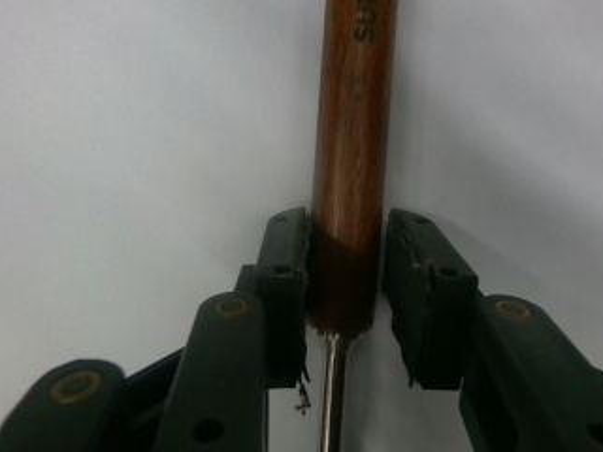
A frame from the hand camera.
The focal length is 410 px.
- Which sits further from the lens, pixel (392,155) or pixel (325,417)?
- Pixel (392,155).
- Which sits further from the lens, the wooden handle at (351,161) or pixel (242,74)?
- Pixel (242,74).
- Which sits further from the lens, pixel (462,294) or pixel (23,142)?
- Pixel (23,142).
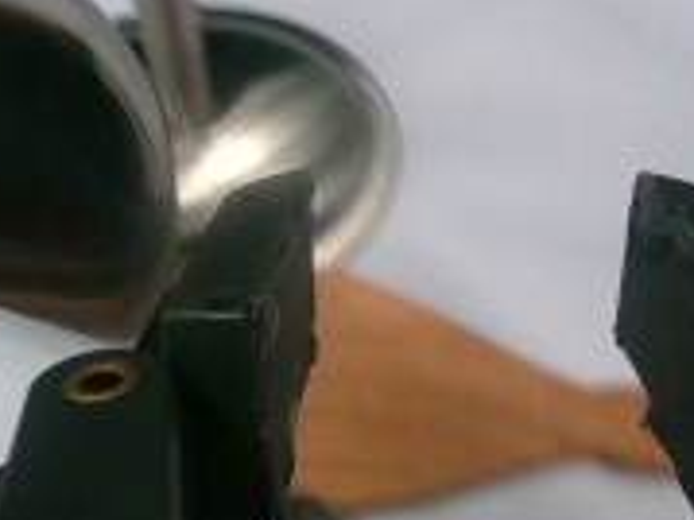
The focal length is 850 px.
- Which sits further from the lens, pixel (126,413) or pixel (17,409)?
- Pixel (17,409).
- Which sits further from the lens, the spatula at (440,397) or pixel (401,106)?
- Pixel (401,106).
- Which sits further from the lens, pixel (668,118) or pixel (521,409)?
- Pixel (668,118).
